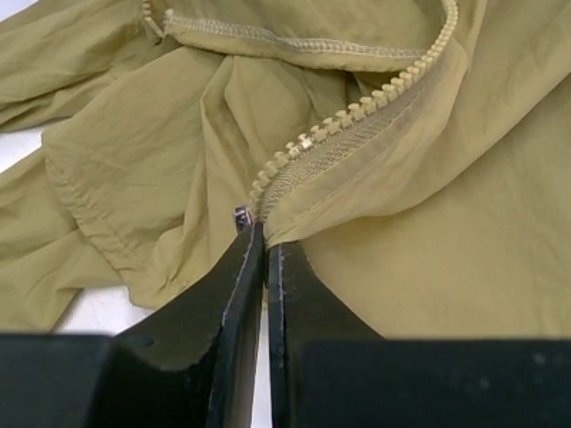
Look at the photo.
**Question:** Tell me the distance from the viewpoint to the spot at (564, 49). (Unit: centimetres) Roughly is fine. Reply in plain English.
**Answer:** Looking through the camera, the spot at (564, 49) is about 23 cm away.

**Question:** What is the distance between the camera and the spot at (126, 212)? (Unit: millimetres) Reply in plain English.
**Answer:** The depth of the spot at (126, 212) is 284 mm.

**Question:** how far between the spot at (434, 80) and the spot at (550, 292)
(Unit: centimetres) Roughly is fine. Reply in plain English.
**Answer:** A straight line from the spot at (434, 80) to the spot at (550, 292) would be 11 cm long.

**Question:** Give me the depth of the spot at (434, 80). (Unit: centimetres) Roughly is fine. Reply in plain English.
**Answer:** In camera coordinates, the spot at (434, 80) has a depth of 20 cm.

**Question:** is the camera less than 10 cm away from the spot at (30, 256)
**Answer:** No.

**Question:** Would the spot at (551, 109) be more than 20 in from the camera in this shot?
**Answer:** No.

